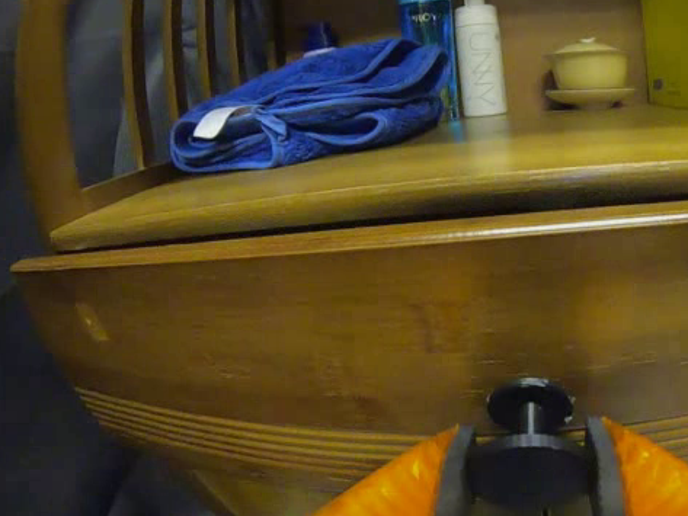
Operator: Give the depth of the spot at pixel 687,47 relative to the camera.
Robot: about 27.1cm
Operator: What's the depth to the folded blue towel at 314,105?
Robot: about 26.1cm
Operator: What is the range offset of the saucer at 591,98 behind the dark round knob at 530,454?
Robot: about 24.2cm
